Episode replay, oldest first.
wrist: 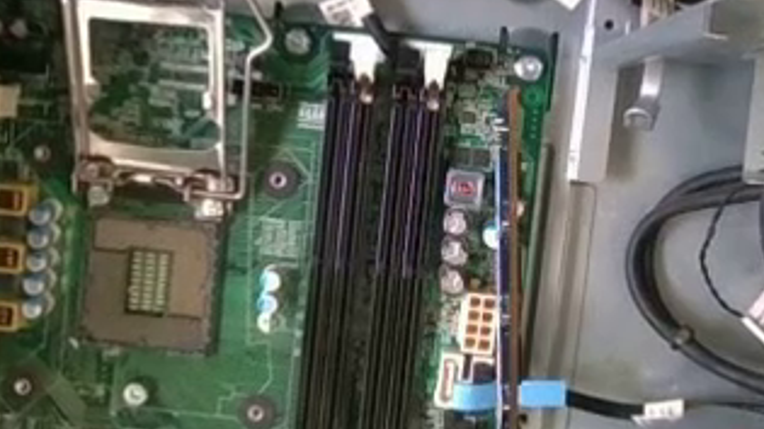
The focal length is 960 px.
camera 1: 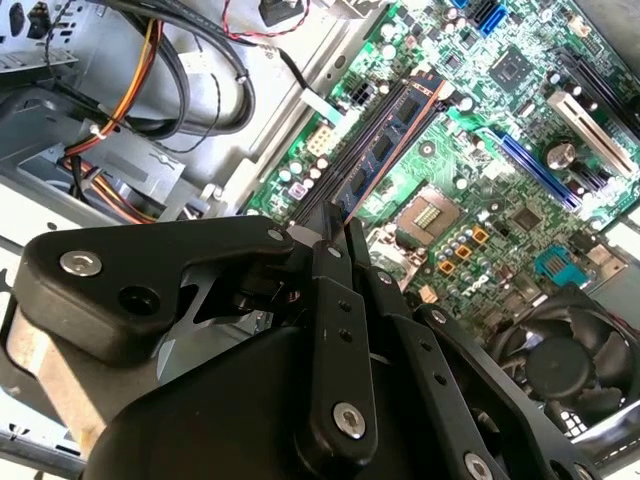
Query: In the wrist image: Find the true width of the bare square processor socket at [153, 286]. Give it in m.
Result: 0.041 metres
